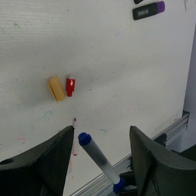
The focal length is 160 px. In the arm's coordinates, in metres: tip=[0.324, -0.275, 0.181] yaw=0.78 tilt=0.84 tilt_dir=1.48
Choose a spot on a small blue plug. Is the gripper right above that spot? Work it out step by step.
Small blue plug: pixel (84, 139)
Spot straight below the gripper: (40, 88)
Offset right in the picture ≈ -0.030 m (as if seen from straight overhead; perspective puts the point's pixel right of the landing spot)
Offset up in the picture ≈ 0.007 m (as if seen from straight overhead; perspective puts the point's pixel below the landing spot)
Picture right, in the arm's axes = (cos(yaw), sin(yaw)) = (cos(0.78), sin(0.78)) = (0.711, 0.703)
Picture up, in the arm's axes = (-sin(yaw), cos(yaw)) = (-0.703, 0.711)
Move = offset right · picture right + offset up · picture up = -0.030 · (0.711, 0.703) + 0.007 · (-0.703, 0.711) = (-0.026, -0.016) m
New position = tip + move = (0.324, -0.275) + (-0.026, -0.016) = (0.298, -0.291) m
Length of the move = √((-0.026)² + (-0.016)²) = 0.031 m
Lined up (within 0.02 m)? 0.031 ≥ 0.02, so no
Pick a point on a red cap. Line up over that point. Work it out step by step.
Red cap: pixel (70, 85)
Spot straight below the gripper: (40, 88)
Offset right in the picture ≈ 0.052 m
Offset up in the picture ≈ -0.002 m
Picture right, in the arm's axes = (cos(yaw), sin(yaw)) = (cos(0.78), sin(0.78)) = (0.711, 0.703)
Picture up, in the arm's axes = (-sin(yaw), cos(yaw)) = (-0.703, 0.711)
Move = offset right · picture right + offset up · picture up = 0.052 · (0.711, 0.703) + (-0.002) · (-0.703, 0.711) = (0.038, 0.035) m
New position = tip + move = (0.324, -0.275) + (0.038, 0.035) = (0.362, -0.240) m
Length of the move = √(0.038² + 0.035²) = 0.052 m
Already lined up (within 0.02 m)? 0.052 ≥ 0.02, so no
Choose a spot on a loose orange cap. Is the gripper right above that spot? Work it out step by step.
Loose orange cap: pixel (57, 87)
Spot straight below the gripper: (40, 88)
Offset right in the picture ≈ 0.021 m
Offset up in the picture ≈ 0.002 m
Picture right, in the arm's axes = (cos(yaw), sin(yaw)) = (cos(0.78), sin(0.78)) = (0.711, 0.703)
Picture up, in the arm's axes = (-sin(yaw), cos(yaw)) = (-0.703, 0.711)
Move = offset right · picture right + offset up · picture up = 0.021 · (0.711, 0.703) + 0.002 · (-0.703, 0.711) = (0.014, 0.016) m
New position = tip + move = (0.324, -0.275) + (0.014, 0.016) = (0.338, -0.259) m
Length of the move = √(0.014² + 0.016²) = 0.021 m
Lined up (within 0.02 m)? 0.021 ≥ 0.02, so no
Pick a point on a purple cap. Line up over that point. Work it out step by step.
Purple cap: pixel (160, 6)
Spot straight below the gripper: (40, 88)
Offset right in the picture ≈ 0.302 m
Offset up in the picture ≈ 0.159 m
Picture right, in the arm's axes = (cos(yaw), sin(yaw)) = (cos(0.78), sin(0.78)) = (0.711, 0.703)
Picture up, in the arm's axes = (-sin(yaw), cos(yaw)) = (-0.703, 0.711)
Move = offset right · picture right + offset up · picture up = 0.302 · (0.711, 0.703) + 0.159 · (-0.703, 0.711) = (0.103, 0.325) m
New position = tip + move = (0.324, -0.275) + (0.103, 0.325) = (0.427, 0.050) m
Length of the move = √(0.103² + 0.325²) = 0.341 m
Already lined up (within 0.02 m)? 0.341 ≥ 0.02, so no
